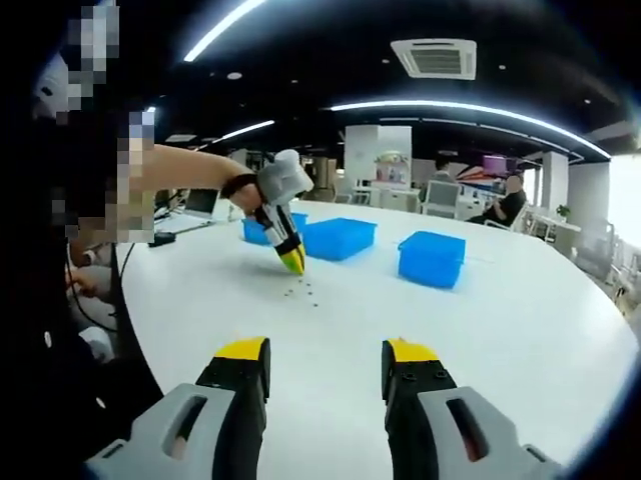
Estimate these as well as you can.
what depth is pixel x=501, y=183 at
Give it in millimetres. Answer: 2207 millimetres
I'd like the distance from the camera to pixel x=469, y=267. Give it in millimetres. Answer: 393 millimetres
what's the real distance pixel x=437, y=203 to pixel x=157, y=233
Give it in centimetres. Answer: 275.0 centimetres
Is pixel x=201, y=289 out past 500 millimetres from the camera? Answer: no
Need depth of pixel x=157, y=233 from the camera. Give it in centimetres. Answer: 49.3 centimetres
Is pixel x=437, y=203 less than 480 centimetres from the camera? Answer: yes
